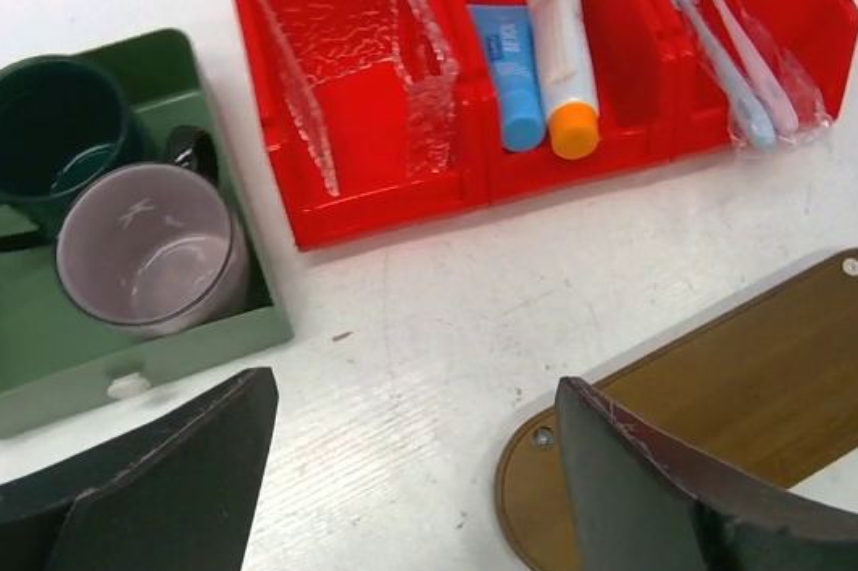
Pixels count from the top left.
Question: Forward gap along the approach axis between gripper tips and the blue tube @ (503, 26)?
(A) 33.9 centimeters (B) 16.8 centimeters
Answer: A

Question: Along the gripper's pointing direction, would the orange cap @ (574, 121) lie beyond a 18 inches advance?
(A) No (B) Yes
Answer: A

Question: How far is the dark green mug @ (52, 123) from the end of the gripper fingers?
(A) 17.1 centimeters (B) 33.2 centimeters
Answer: B

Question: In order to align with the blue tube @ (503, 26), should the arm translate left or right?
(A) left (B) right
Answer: B

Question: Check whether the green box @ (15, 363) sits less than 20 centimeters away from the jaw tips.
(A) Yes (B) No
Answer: B

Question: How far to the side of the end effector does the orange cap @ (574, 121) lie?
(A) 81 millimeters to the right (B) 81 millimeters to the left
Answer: A

